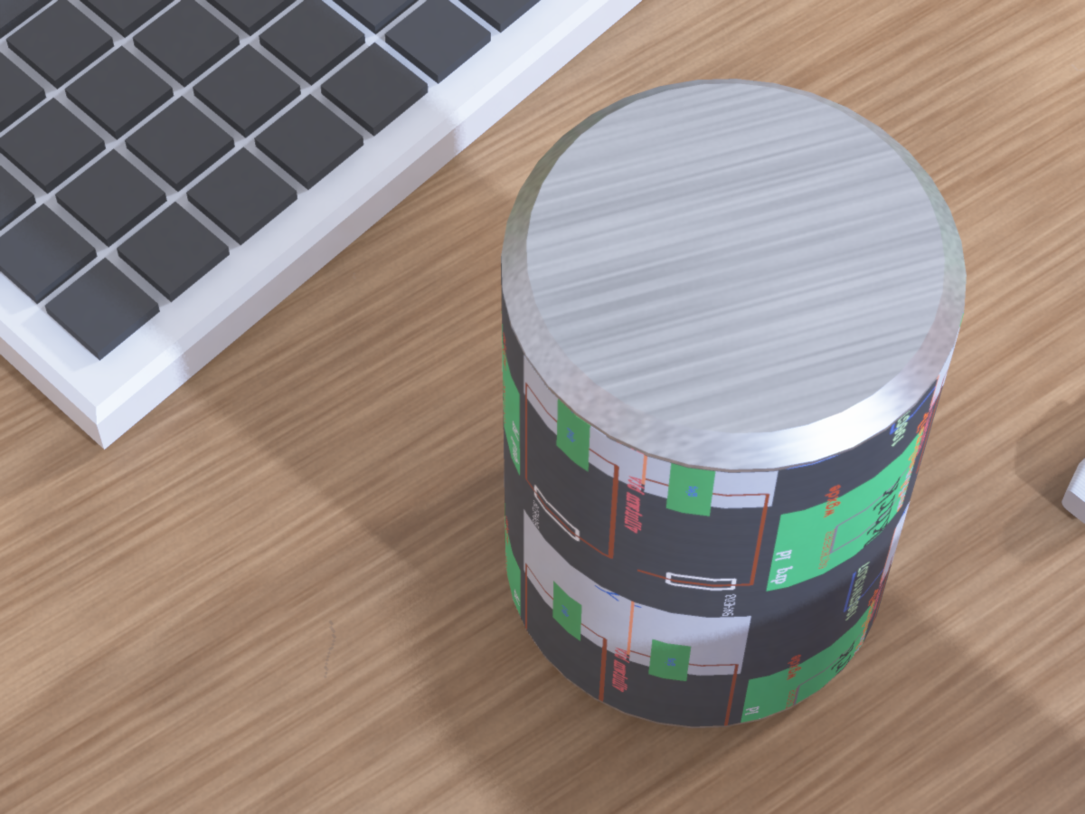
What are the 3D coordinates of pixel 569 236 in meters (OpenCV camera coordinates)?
(0.004, -0.027, 0.393)

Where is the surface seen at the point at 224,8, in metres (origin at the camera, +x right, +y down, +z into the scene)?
(-0.068, -0.086, 0.534)

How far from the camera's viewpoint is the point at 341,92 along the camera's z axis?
52.3 cm

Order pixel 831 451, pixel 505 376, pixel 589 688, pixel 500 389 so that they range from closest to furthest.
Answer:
pixel 831 451, pixel 505 376, pixel 589 688, pixel 500 389

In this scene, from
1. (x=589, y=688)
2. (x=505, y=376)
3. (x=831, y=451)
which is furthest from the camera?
(x=589, y=688)

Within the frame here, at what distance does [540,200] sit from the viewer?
1.301 ft

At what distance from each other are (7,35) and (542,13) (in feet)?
0.377

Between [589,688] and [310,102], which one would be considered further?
[310,102]

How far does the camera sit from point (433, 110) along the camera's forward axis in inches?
20.63

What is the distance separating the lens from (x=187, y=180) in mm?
513

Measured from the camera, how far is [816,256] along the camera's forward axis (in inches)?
15.42

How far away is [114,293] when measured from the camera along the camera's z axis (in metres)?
0.497

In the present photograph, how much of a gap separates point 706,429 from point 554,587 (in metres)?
0.075

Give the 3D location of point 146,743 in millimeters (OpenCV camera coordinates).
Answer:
(-75, 63, 468)

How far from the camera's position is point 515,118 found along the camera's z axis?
0.540 meters

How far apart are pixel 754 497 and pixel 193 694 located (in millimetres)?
138

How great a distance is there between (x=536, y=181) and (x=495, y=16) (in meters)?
0.141

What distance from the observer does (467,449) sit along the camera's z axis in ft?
1.639

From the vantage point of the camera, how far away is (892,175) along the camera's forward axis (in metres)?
0.399

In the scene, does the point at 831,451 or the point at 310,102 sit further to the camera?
the point at 310,102

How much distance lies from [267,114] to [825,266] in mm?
170

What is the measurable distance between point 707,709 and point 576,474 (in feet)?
0.258
